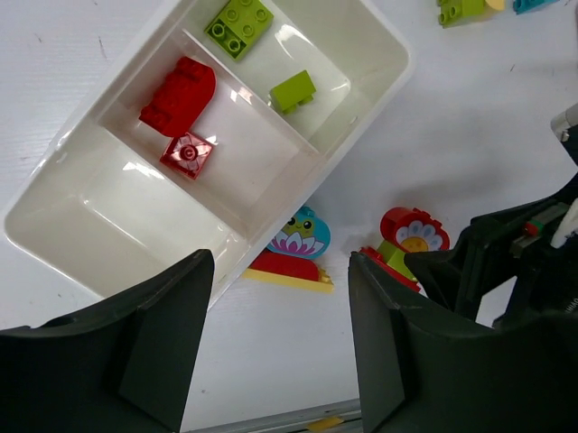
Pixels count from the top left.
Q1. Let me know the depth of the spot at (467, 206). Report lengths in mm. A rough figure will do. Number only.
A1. 368

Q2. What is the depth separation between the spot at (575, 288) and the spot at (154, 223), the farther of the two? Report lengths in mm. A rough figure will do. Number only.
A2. 130

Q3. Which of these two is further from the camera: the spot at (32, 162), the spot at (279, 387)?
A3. spot at (279, 387)

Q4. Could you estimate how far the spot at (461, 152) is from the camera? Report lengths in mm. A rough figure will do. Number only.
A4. 355

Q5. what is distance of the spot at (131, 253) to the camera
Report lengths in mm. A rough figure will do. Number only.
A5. 310

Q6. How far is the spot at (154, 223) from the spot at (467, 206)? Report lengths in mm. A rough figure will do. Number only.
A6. 312

